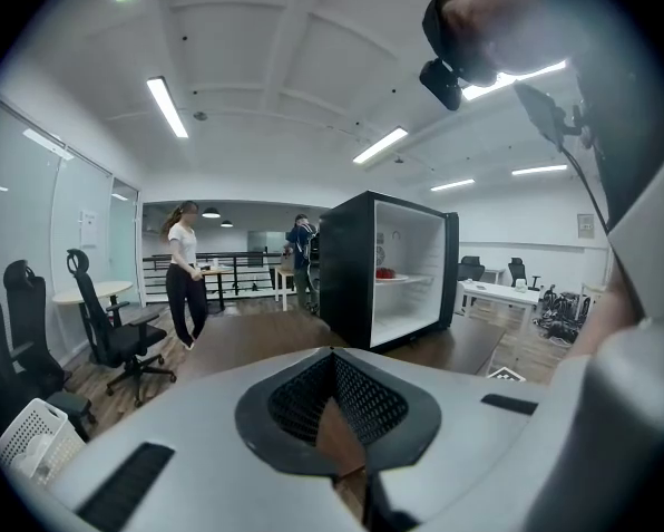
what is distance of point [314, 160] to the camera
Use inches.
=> 145.0 inches
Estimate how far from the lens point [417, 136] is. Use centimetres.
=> 284.7 centimetres
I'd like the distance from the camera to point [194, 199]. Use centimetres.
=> 273.4 centimetres
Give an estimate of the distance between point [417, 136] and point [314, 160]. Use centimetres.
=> 238.3 centimetres
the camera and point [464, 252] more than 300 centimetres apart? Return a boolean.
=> True
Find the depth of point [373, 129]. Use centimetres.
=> 293.5 centimetres
